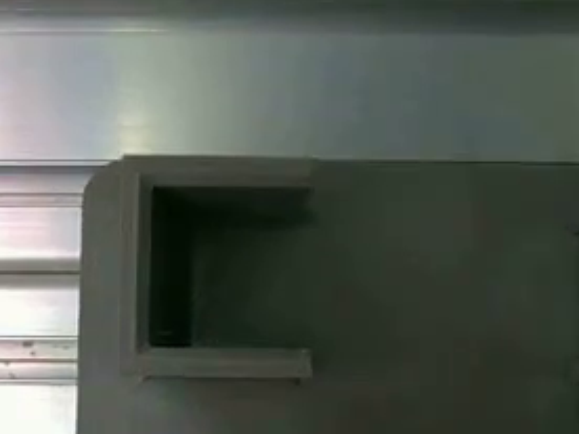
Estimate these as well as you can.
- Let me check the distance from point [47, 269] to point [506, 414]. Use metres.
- About 0.107 metres
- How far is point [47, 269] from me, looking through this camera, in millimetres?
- About 186 millimetres
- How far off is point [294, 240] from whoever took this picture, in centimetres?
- About 18.3 centimetres
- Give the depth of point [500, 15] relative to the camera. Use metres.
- About 0.201 metres
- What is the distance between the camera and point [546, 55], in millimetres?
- About 198 millimetres
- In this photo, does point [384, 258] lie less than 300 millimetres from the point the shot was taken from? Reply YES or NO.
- YES
